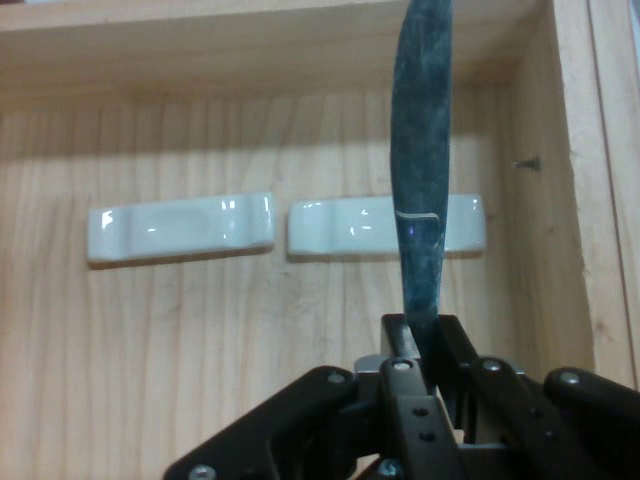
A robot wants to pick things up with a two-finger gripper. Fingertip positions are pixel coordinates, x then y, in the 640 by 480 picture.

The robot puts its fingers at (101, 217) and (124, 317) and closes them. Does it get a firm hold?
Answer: No

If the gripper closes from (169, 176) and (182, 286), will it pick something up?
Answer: Yes

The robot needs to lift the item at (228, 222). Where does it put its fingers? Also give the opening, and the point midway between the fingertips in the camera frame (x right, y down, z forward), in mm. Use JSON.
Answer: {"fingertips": [[183, 185], [185, 275]], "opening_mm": 57, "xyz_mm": [-83, -6, 370]}

